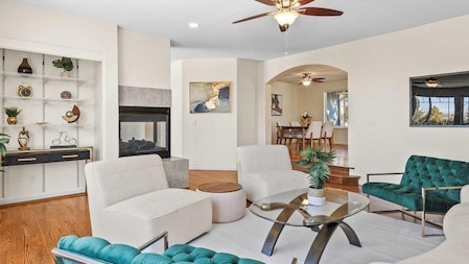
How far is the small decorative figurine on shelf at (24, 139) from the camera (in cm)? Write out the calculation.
Edges: (24, 126), (23, 150)
Real size: about 34.2 cm
Size in pixels = sqrt((24 - 23)^2 + (150 - 126)^2) = 24 px
Focal length: about 300 px
Depth = focal length * real size / size in pixels = 300 * 34.2 / 24 = 427.5 cm
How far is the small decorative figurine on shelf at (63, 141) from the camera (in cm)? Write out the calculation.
Edges: (51, 141), (76, 140)
Real size: about 40.3 cm
Size in pixels = sqrt((76 - 51)^2 + (141 - 140)^2) = 25 px
Depth = focal length * real size / size in pixels = 300 * 40.3 / 25 = 483.6 cm
